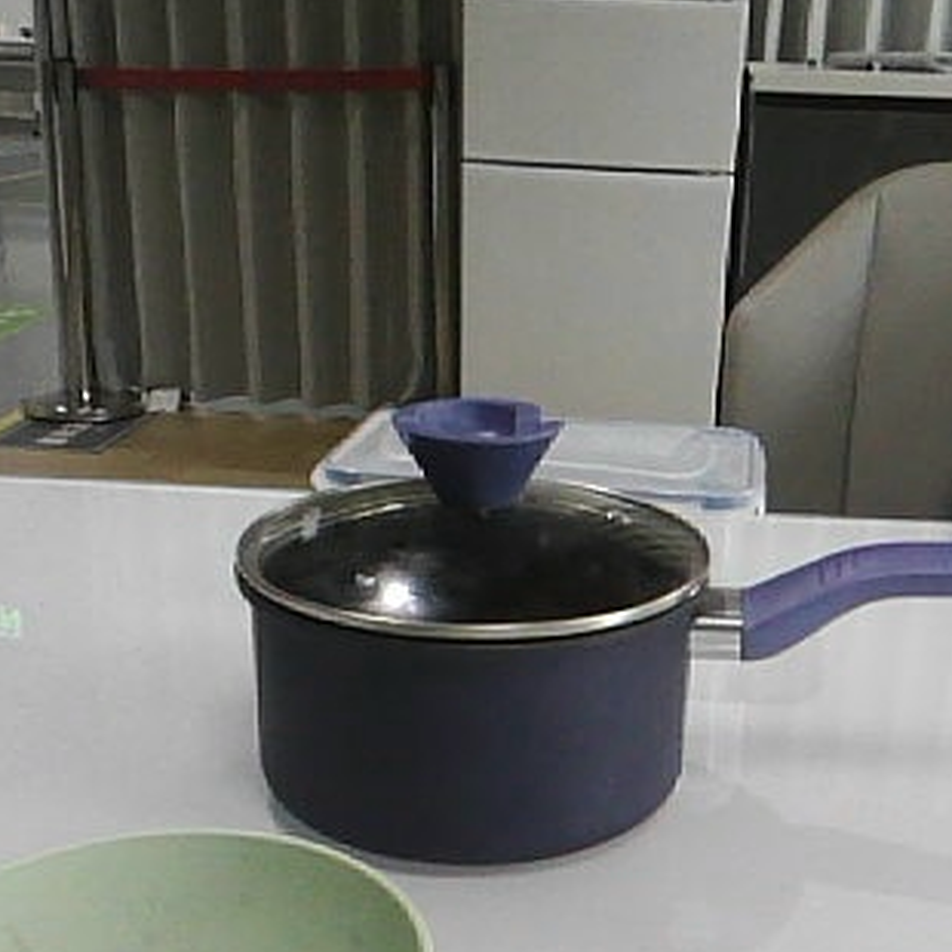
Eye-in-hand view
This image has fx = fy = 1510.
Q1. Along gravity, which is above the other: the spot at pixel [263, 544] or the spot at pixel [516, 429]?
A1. spot at pixel [516, 429]

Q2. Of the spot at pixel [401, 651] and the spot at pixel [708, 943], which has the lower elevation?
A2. spot at pixel [708, 943]

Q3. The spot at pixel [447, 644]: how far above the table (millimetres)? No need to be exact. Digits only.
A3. 87

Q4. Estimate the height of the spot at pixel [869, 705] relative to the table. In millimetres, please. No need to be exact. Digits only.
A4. 0

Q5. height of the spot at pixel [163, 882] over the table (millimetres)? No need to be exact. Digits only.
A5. 42

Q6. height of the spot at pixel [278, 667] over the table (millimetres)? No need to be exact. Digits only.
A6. 64

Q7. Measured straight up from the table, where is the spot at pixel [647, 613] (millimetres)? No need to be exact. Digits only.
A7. 88

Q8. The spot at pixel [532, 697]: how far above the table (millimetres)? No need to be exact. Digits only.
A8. 67

